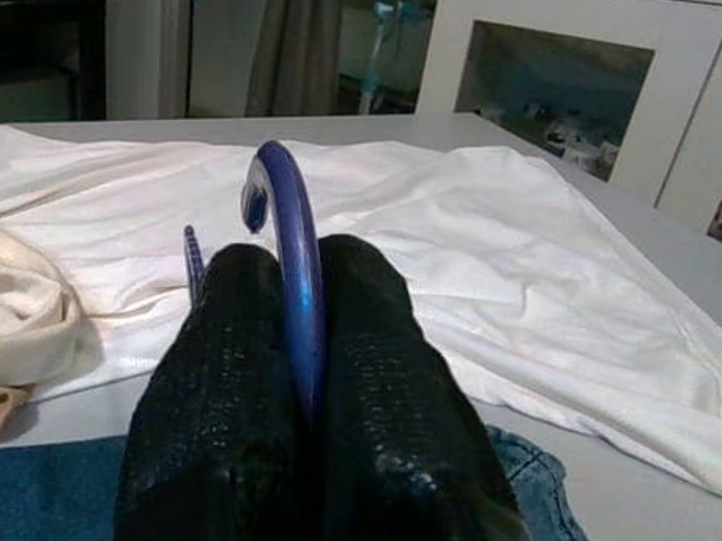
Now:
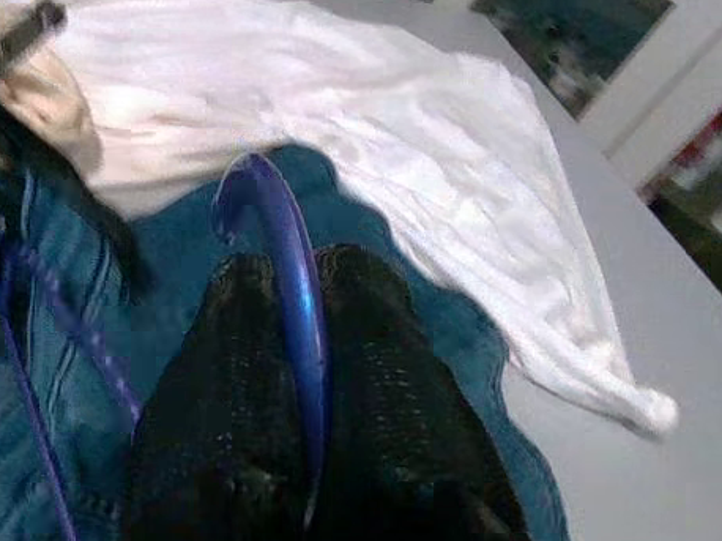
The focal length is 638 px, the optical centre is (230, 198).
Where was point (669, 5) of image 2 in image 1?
[650, 55]
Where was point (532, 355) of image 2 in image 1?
[694, 455]
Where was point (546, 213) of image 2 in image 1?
[625, 282]
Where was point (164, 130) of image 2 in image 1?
[163, 298]
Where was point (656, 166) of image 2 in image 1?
[710, 209]
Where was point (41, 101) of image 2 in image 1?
[18, 299]
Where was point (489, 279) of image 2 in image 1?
[597, 374]
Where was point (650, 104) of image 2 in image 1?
[675, 152]
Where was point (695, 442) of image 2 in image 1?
out of view
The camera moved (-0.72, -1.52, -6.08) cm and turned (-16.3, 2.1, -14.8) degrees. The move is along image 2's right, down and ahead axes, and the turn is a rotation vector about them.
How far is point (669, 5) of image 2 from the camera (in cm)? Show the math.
Same point in image 1: (650, 55)
Lens distortion: small
With the camera's turn undone = (650, 55) rotated by (16.3, -2.1, 14.8) degrees = (698, -23)
Parallax in x = 698 − 669 = 29 px
Pixels from centre = 698 − 230 = 468 px
Depth = (focal length × move right − pixels from centre × move ahead) ÷ parallax = (638 × (-0.72) − 468 × (-6.08)) ÷ 29 = (-459.36 − (-2845.44)) ÷ 29 = 2386.08 ÷ 29 = 82.3 cm
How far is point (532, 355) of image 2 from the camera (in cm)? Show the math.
Same point in image 1: (694, 455)
Lens distortion: small
With the camera's turn undone = (694, 455) rotated by (16.3, -2.1, 14.8) degrees = (571, 352)
Parallax in x = 571 − 532 = 39 px
Pixels from centre = 571 − 230 = 341 px
Depth = (focal length × move right − pixels from centre × move ahead) ÷ parallax = (638 × (-0.72) − 341 × (-6.08)) ÷ 39 = (-459.36 − (-2073.28)) ÷ 39 = 1613.92 ÷ 39 = 41.4 cm
